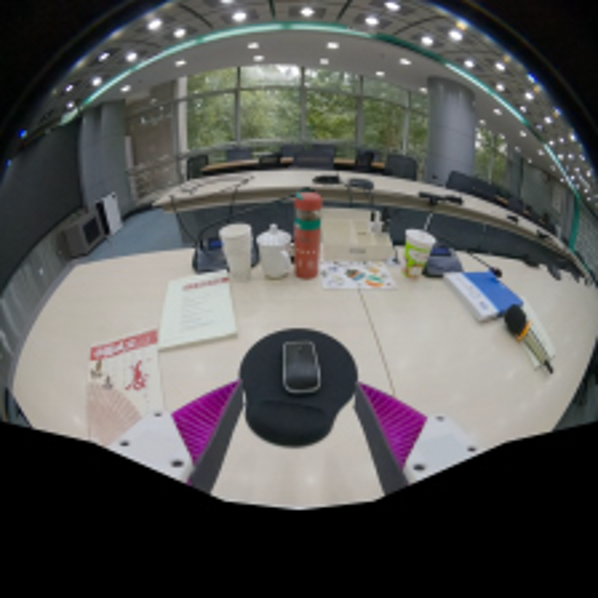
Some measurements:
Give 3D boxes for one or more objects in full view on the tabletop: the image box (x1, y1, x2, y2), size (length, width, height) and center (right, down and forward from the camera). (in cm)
1. black mouse pad: [240, 328, 358, 446], [21.9, 20.3, 1.8], [-0.4, 14.1, 38.0] cm

